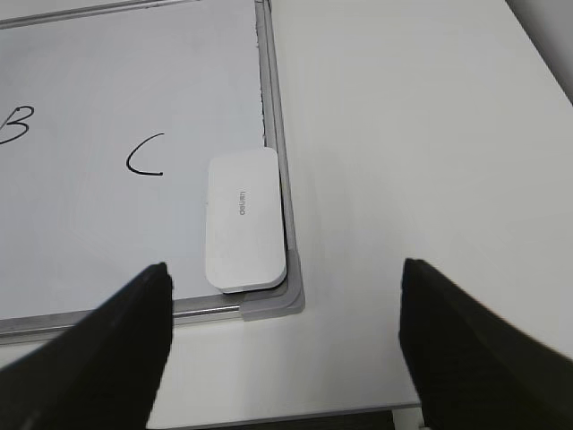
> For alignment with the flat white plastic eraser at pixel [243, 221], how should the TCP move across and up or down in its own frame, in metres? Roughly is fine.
Left by 0.03 metres, then down by 0.09 metres
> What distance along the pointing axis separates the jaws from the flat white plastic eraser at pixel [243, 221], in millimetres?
~206 millimetres
